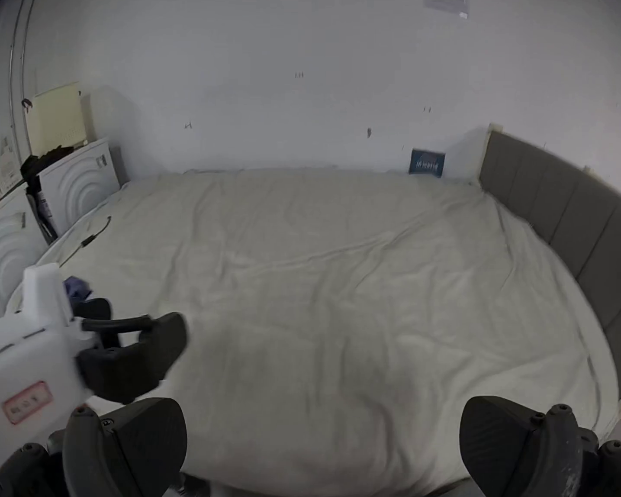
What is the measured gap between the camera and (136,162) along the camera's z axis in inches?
53.14

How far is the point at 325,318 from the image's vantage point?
1.335 ft

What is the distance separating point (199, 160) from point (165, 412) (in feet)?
4.89

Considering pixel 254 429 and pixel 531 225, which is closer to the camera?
pixel 254 429

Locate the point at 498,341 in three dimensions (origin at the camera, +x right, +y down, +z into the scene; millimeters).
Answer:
(338, 158, 333)

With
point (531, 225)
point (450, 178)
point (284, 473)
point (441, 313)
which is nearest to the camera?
point (284, 473)

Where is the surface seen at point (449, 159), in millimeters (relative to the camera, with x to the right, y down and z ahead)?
(700, -480, 1084)

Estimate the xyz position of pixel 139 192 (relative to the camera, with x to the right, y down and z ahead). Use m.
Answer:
(-0.846, -0.300, 1.028)

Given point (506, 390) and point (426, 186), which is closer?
point (506, 390)

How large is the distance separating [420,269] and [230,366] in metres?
0.42

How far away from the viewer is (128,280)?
1.622 ft

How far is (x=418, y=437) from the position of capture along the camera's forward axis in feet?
0.75

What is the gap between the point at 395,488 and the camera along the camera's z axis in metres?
0.19

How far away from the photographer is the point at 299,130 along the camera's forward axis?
1.15 meters

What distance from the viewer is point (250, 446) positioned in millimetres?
237

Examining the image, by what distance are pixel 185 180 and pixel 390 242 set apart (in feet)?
3.30

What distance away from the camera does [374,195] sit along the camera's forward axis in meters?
0.83

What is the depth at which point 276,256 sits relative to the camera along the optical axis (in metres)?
0.55

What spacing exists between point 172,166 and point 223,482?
1586 millimetres

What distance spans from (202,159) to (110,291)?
1.04 m

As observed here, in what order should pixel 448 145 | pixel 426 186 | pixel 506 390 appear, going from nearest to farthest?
pixel 506 390
pixel 426 186
pixel 448 145

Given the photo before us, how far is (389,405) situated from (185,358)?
0.32 metres

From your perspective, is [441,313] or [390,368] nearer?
[390,368]
